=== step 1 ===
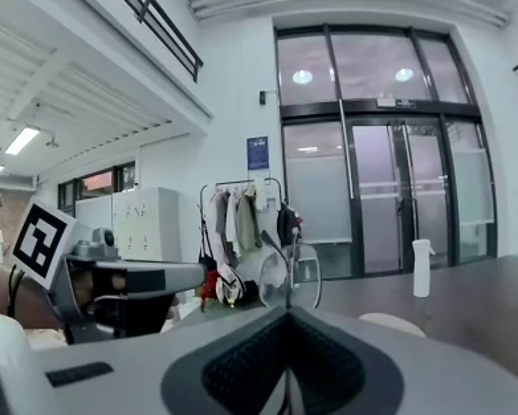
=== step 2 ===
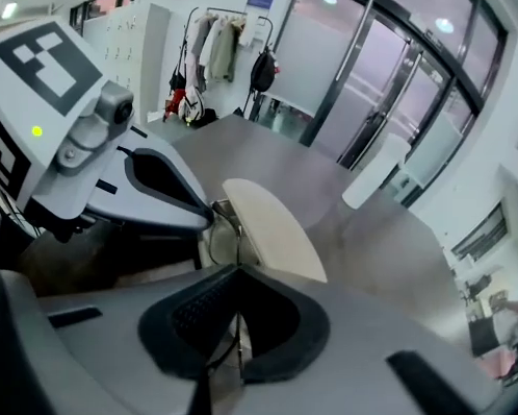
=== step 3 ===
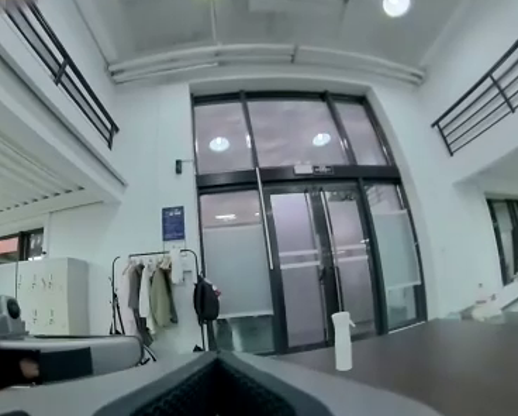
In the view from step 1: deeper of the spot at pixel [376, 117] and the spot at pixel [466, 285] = the spot at pixel [376, 117]
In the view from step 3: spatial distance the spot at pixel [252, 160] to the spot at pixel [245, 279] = 175 centimeters
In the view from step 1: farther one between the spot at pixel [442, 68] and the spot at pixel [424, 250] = the spot at pixel [442, 68]
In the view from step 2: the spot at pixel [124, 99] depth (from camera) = 7 centimeters
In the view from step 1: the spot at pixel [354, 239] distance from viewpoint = 248 centimeters
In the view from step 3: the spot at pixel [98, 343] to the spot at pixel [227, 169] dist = 314 centimeters
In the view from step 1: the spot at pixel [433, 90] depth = 212 centimeters
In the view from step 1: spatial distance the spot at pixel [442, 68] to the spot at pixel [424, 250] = 381 centimeters
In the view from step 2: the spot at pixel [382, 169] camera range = 32 centimeters
